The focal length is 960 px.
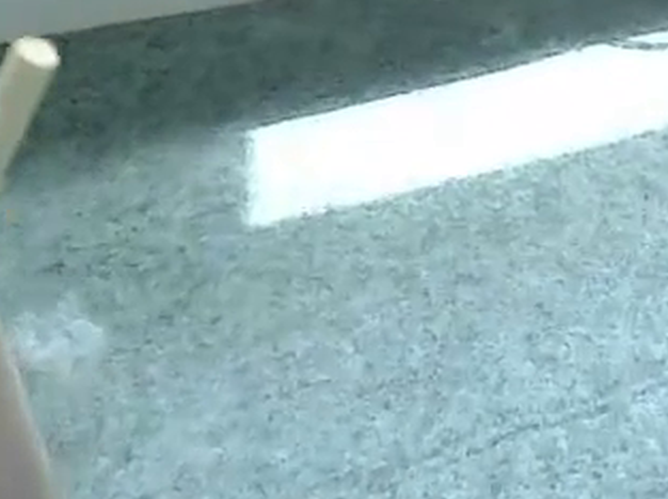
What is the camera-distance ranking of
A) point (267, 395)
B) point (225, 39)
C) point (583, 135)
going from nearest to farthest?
1. point (267, 395)
2. point (583, 135)
3. point (225, 39)

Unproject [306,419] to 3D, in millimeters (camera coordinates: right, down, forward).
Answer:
(-10, 57, 325)

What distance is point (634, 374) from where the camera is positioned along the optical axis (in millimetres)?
338

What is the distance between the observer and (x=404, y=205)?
407 mm

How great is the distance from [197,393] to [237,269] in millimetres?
61

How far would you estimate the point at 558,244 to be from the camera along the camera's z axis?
1.275 ft

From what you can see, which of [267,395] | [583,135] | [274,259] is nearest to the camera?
[267,395]

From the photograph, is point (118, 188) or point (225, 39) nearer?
point (118, 188)

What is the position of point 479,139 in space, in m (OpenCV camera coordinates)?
(0.066, -0.050, 0.440)

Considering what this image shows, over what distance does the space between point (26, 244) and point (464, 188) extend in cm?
17.3

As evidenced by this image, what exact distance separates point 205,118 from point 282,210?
7.0cm

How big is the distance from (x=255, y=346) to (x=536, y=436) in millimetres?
105

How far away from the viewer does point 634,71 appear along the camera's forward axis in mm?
482

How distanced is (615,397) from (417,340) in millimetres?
75

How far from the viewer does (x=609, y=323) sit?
35.6 centimetres

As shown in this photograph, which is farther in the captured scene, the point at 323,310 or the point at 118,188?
the point at 118,188

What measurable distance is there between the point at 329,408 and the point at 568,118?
0.20 metres

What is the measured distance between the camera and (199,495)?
11.97 inches

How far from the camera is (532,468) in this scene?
1.010 ft

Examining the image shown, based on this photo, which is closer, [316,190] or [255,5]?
[316,190]

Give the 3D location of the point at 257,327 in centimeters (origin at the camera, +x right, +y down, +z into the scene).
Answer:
(-2.8, 2.8, 35.6)

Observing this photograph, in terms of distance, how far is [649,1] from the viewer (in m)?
0.53

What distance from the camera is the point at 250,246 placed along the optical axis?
1.276ft
